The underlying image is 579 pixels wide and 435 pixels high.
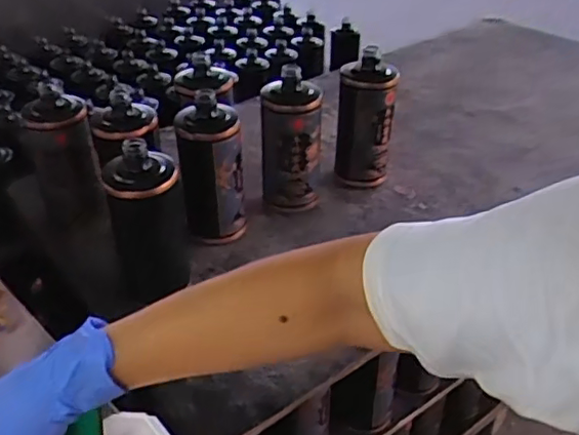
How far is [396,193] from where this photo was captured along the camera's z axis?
88.7cm

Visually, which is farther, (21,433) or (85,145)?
(85,145)

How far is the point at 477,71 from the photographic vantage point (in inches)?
49.63

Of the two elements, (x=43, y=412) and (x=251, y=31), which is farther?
(x=251, y=31)

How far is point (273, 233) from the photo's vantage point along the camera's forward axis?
2.684 ft

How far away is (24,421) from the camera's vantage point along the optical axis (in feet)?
1.240

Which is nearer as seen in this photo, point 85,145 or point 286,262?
point 286,262

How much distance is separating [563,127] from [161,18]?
1051 mm

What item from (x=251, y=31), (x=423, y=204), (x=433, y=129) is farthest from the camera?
(x=251, y=31)

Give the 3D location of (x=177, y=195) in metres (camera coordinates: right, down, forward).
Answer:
(-0.134, -0.026, 0.732)

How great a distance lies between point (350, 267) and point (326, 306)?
0.092 ft

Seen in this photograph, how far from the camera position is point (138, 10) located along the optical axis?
5.457ft

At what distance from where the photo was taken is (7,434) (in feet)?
1.249

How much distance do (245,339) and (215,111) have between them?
15.52 inches

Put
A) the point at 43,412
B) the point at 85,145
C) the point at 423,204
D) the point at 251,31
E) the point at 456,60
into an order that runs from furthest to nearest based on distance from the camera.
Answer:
the point at 251,31 > the point at 456,60 > the point at 423,204 > the point at 85,145 > the point at 43,412

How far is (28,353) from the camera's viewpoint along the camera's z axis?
530mm

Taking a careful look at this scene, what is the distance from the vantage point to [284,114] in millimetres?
753

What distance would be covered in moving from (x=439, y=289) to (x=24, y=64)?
1.346 m

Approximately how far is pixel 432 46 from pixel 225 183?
30.81 inches

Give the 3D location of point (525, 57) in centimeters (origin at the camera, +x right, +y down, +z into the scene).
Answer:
(49.8, -33.8, 133.1)

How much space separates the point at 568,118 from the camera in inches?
43.06

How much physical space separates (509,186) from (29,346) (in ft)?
2.301

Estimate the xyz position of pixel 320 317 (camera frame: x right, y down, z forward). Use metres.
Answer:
(0.019, 0.061, 0.378)
